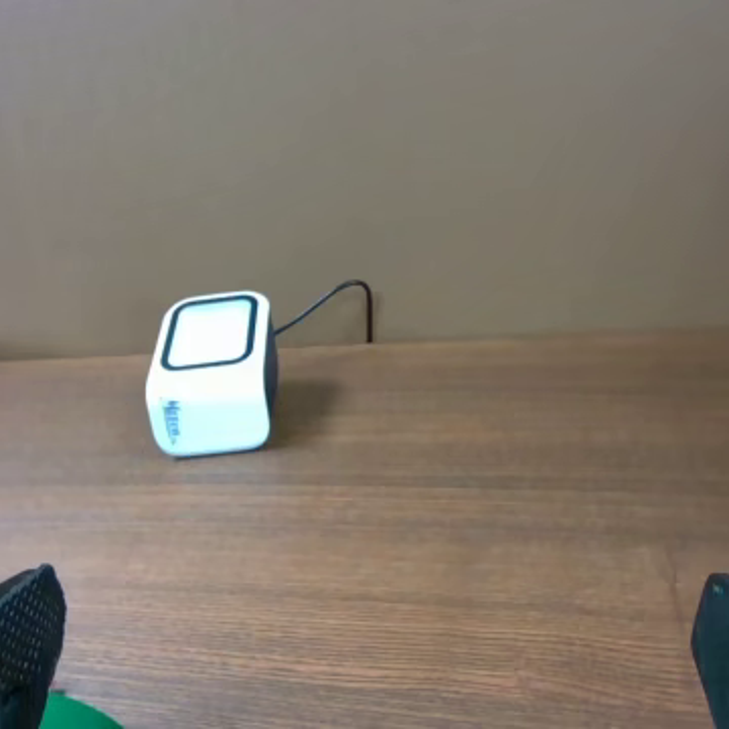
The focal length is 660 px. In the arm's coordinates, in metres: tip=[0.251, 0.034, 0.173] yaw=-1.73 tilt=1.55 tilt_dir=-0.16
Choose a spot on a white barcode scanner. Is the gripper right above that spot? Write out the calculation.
White barcode scanner: at (211, 381)
Going straight down, the gripper lands: below the picture
Error right in the picture ≈ -0.139 m
Error up in the picture ≈ 0.356 m
Picture right, in the arm's axes = (cos(yaw), sin(yaw)) = (cos(-1.73), sin(-1.73)) = (-0.159, -0.987)
Picture up, in the arm's axes = (-sin(yaw), cos(yaw)) = (0.987, -0.159)
Move = error right · picture right + error up · picture up = -0.139 · (-0.159, -0.987) + 0.356 · (0.987, -0.159) = (0.373, 0.081) m
Target = tip + move = (0.251, 0.034) + (0.373, 0.081) = (0.624, 0.115) m
Distance to move = √(0.373² + 0.081²) = 0.382 m
Lined up (within 0.02 m)? 0.382 ≥ 0.02, so no
